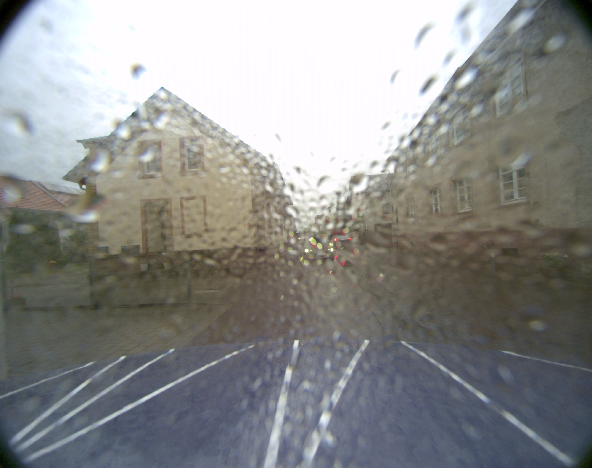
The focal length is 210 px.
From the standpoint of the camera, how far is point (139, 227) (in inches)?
417

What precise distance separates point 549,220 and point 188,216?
13197 millimetres

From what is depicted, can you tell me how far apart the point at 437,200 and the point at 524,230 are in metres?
5.42

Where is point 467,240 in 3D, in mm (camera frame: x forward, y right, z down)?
(8508, 6979, 190)

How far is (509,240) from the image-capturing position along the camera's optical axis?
6647 millimetres

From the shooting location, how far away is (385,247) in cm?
1837

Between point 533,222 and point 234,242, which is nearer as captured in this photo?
point 533,222

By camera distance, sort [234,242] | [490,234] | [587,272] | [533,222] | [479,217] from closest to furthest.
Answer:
[587,272] < [533,222] < [490,234] < [479,217] < [234,242]

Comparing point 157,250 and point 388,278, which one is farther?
point 157,250

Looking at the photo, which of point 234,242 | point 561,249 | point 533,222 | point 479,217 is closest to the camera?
point 561,249

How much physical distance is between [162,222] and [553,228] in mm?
15720

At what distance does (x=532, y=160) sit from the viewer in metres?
5.87

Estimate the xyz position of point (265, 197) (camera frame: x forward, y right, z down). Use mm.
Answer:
(11510, -1738, -2124)

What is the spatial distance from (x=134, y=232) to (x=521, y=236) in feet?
51.4

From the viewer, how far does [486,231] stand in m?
7.61

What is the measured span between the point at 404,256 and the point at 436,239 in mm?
1990

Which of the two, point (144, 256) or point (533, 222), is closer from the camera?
point (533, 222)

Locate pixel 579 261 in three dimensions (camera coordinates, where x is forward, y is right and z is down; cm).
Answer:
(490, 665, 58)

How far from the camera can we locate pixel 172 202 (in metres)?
10.5

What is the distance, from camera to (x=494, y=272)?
685cm

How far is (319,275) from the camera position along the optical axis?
851 cm

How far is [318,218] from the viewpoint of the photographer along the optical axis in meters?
79.1

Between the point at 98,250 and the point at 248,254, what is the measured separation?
25.5 ft
